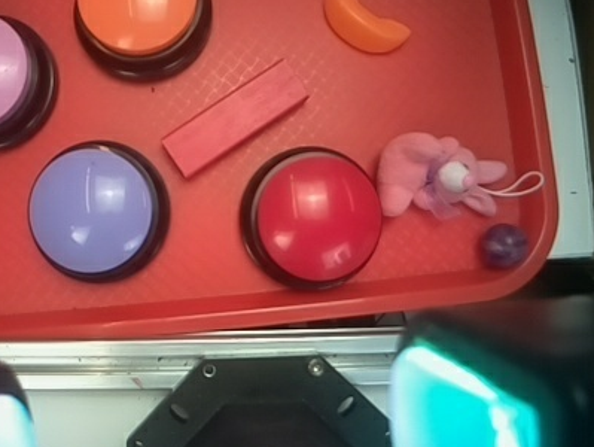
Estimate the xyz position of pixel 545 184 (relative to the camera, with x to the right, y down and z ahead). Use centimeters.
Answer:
(15.6, -2.5, 32.7)

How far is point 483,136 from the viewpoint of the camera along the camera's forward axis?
0.337 m

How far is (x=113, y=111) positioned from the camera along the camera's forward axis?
0.964 ft

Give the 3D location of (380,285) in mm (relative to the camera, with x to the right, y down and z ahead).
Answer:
(51, 38, 311)

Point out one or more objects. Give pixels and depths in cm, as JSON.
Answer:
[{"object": "red dome button", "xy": [313, 216], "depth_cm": 27.3}, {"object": "lavender-blue dome button", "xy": [97, 207], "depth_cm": 25.6}, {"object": "tiny purple ball", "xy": [503, 245], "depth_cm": 31.6}, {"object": "small orange crescent", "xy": [362, 18], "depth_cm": 31.4}, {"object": "red rectangular block", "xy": [235, 116], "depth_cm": 29.3}, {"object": "pink plush toy", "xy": [436, 178], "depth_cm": 30.7}]

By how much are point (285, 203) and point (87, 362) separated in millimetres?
150

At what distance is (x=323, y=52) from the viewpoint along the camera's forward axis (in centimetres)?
32.1

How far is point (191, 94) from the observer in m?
0.304

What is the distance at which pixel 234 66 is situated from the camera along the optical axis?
0.310m

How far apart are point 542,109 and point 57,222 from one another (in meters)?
0.307

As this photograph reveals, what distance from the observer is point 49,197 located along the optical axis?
0.255m

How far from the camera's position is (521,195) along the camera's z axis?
1.105 feet

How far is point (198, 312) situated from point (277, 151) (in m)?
0.110

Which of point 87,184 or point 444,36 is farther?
point 444,36

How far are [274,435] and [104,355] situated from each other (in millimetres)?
120

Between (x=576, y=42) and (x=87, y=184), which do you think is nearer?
(x=87, y=184)

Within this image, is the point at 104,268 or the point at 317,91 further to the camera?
the point at 317,91

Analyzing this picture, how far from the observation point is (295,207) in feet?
0.894
